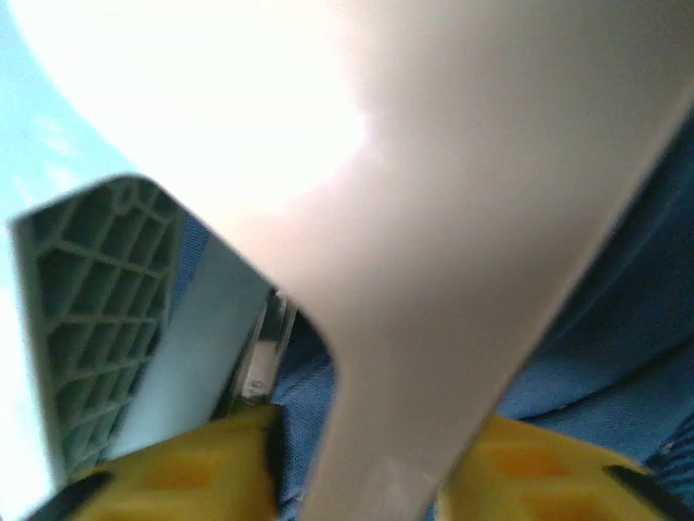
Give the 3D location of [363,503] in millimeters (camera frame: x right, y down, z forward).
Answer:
(2, 35, 60)

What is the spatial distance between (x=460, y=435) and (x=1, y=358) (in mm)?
69

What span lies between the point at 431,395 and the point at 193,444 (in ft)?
0.144

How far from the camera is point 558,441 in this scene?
7.0 centimetres

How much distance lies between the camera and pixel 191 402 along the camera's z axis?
0.088 meters

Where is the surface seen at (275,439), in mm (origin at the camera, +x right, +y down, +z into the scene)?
(-15, 36, 84)

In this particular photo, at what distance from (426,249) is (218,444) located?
5.1 cm

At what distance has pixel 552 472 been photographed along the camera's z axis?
6.7 cm

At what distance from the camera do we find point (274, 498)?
8.2 centimetres

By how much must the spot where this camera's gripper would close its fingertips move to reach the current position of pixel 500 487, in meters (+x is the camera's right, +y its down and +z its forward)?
(0.020, -0.004, -0.035)

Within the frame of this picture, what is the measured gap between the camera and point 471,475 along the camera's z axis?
0.064 meters

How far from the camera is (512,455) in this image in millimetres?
71

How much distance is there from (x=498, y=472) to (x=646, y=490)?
0.062 ft

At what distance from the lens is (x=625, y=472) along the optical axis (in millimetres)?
61

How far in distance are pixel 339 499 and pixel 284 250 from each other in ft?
0.125

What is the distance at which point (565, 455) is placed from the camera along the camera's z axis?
0.066 metres

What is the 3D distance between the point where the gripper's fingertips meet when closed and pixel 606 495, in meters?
0.050

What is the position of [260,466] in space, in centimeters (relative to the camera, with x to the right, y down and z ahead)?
(-1.5, 3.5, 7.1)

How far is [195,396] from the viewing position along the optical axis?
8.8 centimetres

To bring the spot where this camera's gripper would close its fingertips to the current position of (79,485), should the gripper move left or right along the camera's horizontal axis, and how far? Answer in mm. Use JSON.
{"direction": "left", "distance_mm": 40}

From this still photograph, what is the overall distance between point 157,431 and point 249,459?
3.4 cm
